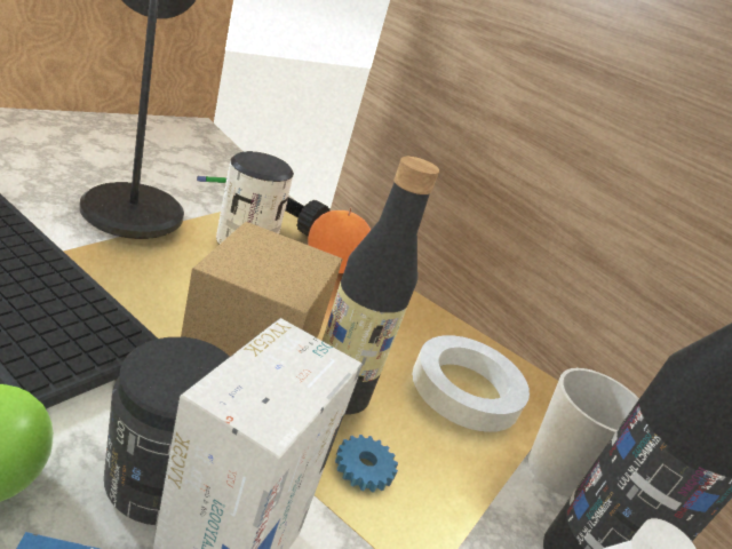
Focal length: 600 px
depth check: the keyboard located at 4,287 beyond the surface at 681,517? (Y/N) Y
Estimate how far from the lens the box located at 254,443 is. Maybe 27.3 cm.
For this image, is the cup located at 575,431 less than 30 cm away from the camera? (Y/N) N
Let me know the depth of the surface at 246,400. About 29.3 cm.
I'd like to know which is nearer the camera: the can located at 254,192 or the surface at 248,496. The surface at 248,496 is nearer.
Can you tell how far the surface at 213,361 is from the camera? Approximately 39.4 cm.
